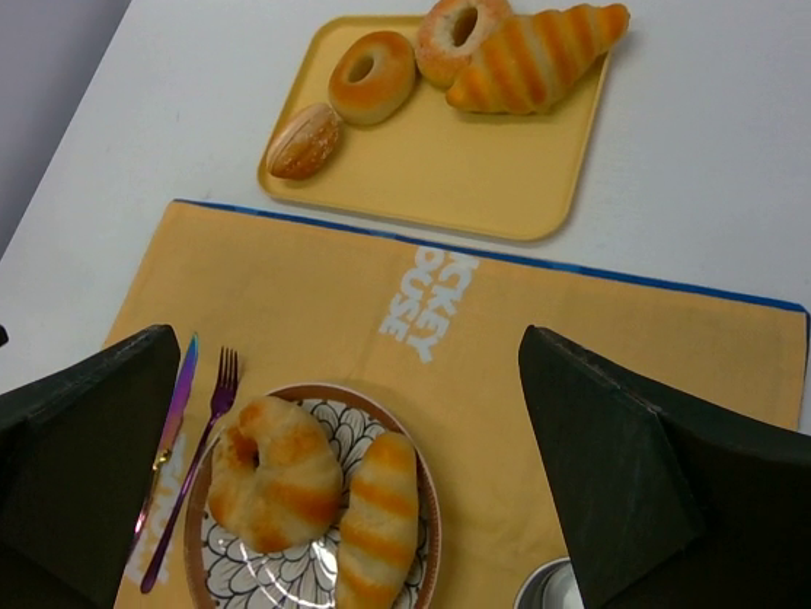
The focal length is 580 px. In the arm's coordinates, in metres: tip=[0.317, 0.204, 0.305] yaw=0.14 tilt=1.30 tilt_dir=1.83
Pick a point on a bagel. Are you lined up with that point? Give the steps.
Bagel: pixel (277, 474)
Where the gripper would land, going straight down: (516, 447)
Offset right in the image ≈ -0.157 m
Offset up in the image ≈ -0.018 m
Image right, in the arm's axes = (cos(yaw), sin(yaw)) = (cos(0.14), sin(0.14)) = (0.990, 0.140)
Image up, in the arm's axes = (-sin(yaw), cos(yaw)) = (-0.140, 0.990)
Move = offset right · image right + offset up · image up = -0.157 · (0.990, 0.140) + (-0.018) · (-0.140, 0.990) = (-0.153, -0.040) m
Goal = tip + move = (0.317, 0.204) + (-0.153, -0.040) = (0.164, 0.164) m
Distance to move = √((-0.153)² + (-0.040)²) = 0.158 m
Lined up (within 0.02 m)? 0.158 ≥ 0.02, so no
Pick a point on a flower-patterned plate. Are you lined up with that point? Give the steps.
Flower-patterned plate: pixel (230, 576)
Where the gripper would land, going straight down: (516, 447)
Offset right in the image ≈ -0.219 m
Offset up in the image ≈ -0.088 m
Image right, in the arm's axes = (cos(yaw), sin(yaw)) = (cos(0.14), sin(0.14)) = (0.990, 0.140)
Image up, in the arm's axes = (-sin(yaw), cos(yaw)) = (-0.140, 0.990)
Move = offset right · image right + offset up · image up = -0.219 · (0.990, 0.140) + (-0.088) · (-0.140, 0.990) = (-0.204, -0.118) m
Goal = tip + move = (0.317, 0.204) + (-0.204, -0.118) = (0.113, 0.086) m
Distance to move = √((-0.204)² + (-0.118)²) = 0.236 m
Lined up (within 0.02 m)? 0.236 ≥ 0.02, so no
